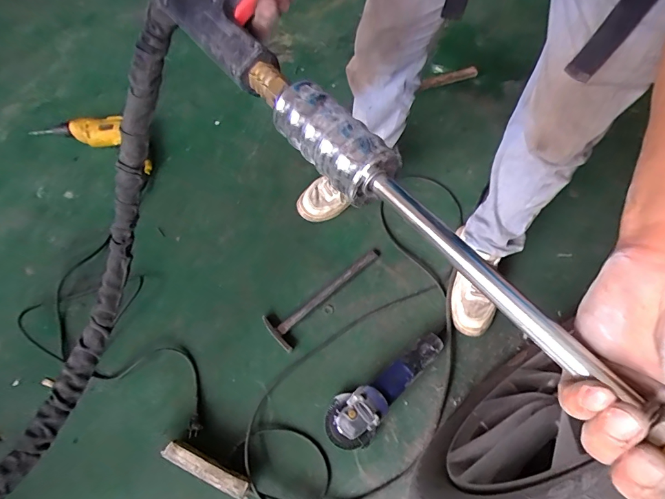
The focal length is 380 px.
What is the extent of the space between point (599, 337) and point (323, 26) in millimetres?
1354

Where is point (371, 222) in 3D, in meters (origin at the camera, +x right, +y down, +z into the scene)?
(0.101, -0.069, 0.983)

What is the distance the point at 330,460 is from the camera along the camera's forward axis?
77.1 centimetres

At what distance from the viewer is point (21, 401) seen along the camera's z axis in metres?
0.86

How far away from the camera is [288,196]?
100.9cm

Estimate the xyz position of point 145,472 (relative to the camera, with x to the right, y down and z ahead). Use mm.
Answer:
(-379, 451, 773)

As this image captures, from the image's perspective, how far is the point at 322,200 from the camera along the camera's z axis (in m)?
0.96

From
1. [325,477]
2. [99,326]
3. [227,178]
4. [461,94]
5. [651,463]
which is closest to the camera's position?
[651,463]

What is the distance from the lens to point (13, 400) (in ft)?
2.81

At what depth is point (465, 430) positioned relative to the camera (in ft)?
2.19

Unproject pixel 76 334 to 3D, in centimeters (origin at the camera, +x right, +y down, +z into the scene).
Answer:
(-67.1, 22.3, 99.9)

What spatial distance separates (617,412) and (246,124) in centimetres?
109.8

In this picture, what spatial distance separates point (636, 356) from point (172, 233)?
0.97 metres

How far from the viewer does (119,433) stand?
2.682 ft

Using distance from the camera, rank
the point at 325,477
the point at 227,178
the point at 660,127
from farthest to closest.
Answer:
the point at 227,178
the point at 325,477
the point at 660,127

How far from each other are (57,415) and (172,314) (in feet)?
1.07

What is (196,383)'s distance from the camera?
0.84 metres

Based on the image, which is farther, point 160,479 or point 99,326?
point 160,479

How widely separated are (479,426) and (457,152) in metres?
0.75

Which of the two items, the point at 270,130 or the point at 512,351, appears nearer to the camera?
the point at 512,351

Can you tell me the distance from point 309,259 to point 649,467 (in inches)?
32.09

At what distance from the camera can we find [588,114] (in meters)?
0.51
